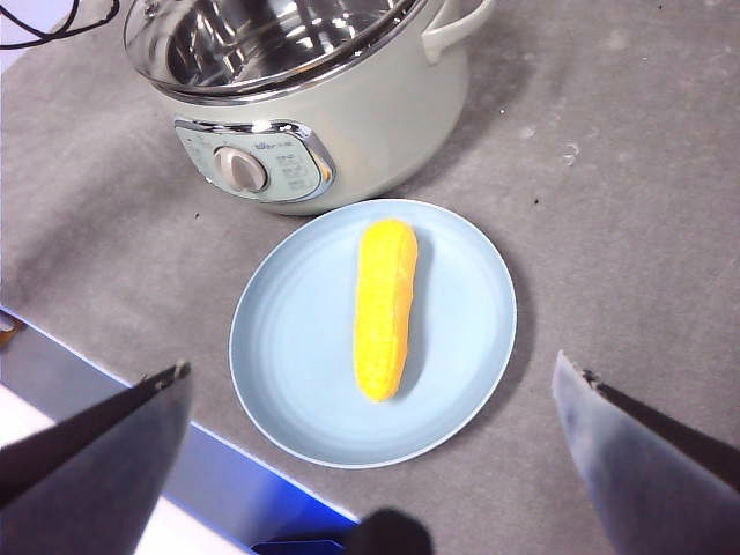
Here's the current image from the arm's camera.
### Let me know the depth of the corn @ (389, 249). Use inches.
14.4 inches or so.

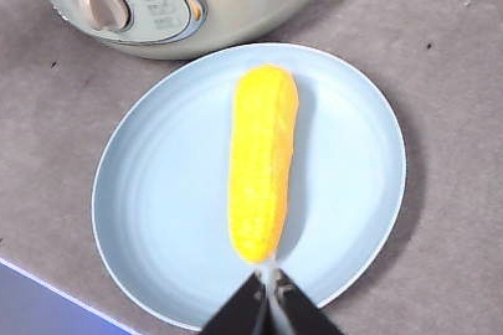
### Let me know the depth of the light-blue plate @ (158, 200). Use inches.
14.9 inches or so.

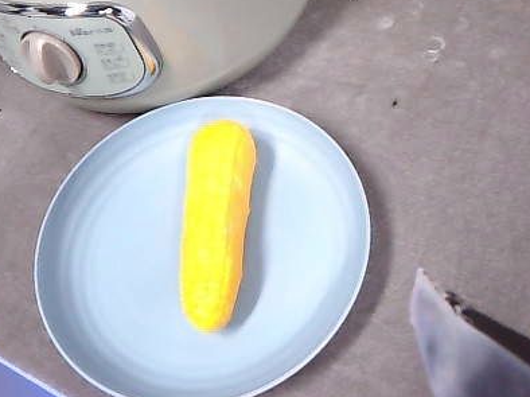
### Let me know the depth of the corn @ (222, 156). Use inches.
14.3 inches or so.

